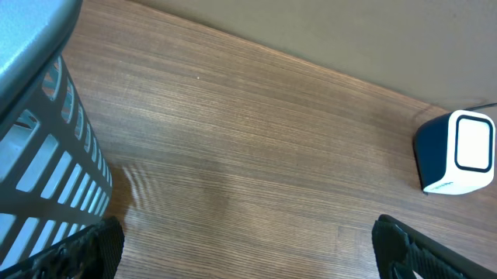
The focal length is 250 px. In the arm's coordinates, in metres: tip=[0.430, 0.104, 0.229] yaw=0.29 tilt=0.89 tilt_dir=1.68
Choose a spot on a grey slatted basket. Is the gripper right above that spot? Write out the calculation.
Grey slatted basket: pixel (56, 177)
Going straight down, the gripper lands at: (205, 243)
Gap right in the picture ≈ -0.097 m
Gap up in the picture ≈ 0.030 m
Picture right, in the arm's axes = (cos(yaw), sin(yaw)) = (cos(0.29), sin(0.29)) = (0.958, 0.286)
Picture up, in the arm's axes = (-sin(yaw), cos(yaw)) = (-0.286, 0.958)
Move = gap right × picture right + gap up × picture up = -0.097 × (0.958, 0.286) + 0.030 × (-0.286, 0.958) = (-0.102, 0.001) m
Goal = tip + move = (0.430, 0.104) + (-0.102, 0.001) = (0.328, 0.105) m
Distance to move = √((-0.102)² + 0.001²) = 0.102 m
Lined up (within 0.02 m)? 0.102 ≥ 0.02, so no
